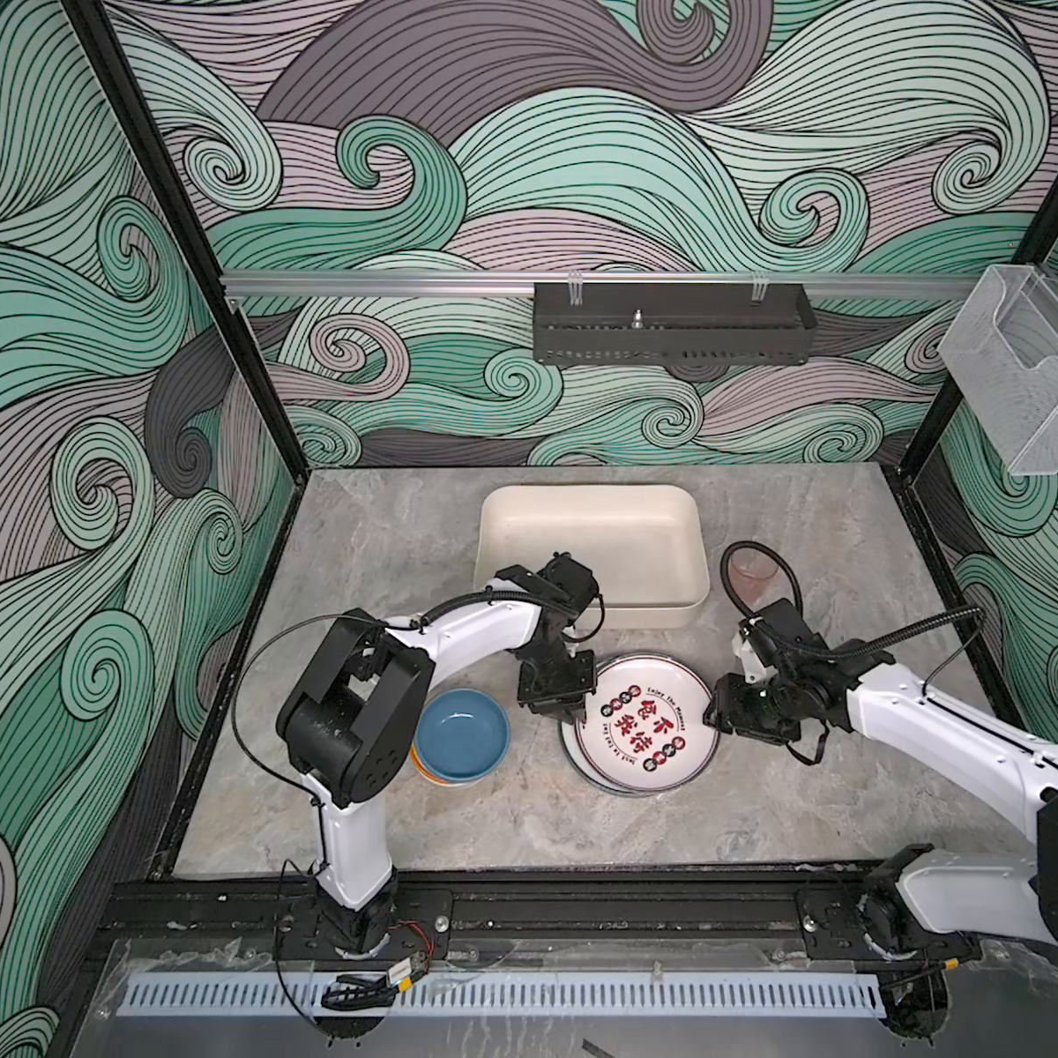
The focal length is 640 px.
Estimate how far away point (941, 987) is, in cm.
71.2
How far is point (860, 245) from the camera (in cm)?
95.9
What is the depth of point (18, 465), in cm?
65.1
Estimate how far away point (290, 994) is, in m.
0.705
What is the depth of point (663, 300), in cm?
98.6
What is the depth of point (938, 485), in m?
1.211
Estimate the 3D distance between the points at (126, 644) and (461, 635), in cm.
52.8
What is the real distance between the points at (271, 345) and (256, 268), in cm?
14.1
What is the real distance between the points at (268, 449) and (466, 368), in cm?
40.0
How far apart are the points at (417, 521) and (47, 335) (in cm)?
59.1
